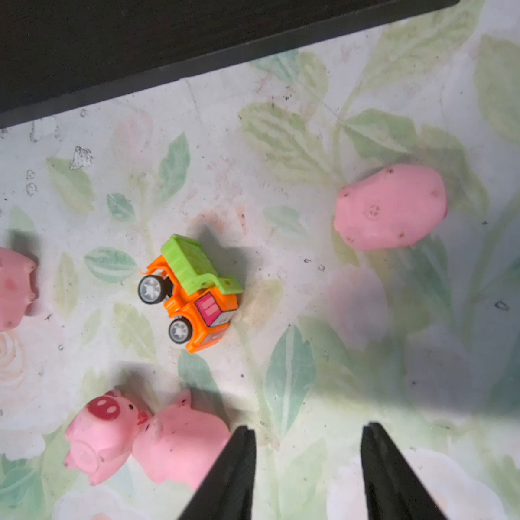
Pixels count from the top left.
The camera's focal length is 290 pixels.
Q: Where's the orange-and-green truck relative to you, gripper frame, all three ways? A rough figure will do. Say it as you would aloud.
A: Left: six centimetres, up: two centimetres and forward: six centimetres
